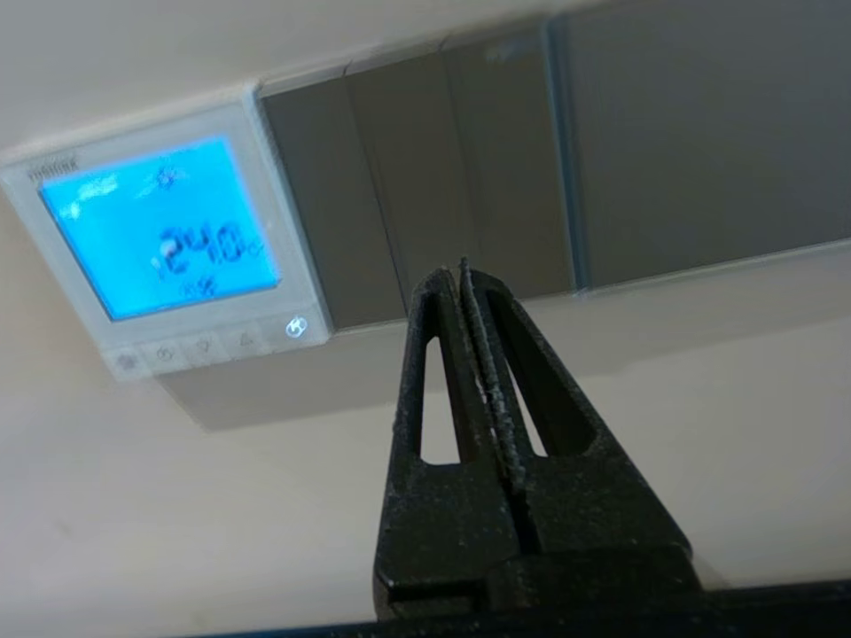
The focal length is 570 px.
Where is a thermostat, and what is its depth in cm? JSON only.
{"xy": [149, 200], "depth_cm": 17.5}
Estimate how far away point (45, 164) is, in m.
0.170
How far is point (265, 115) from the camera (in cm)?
16.5
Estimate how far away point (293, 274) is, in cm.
18.5
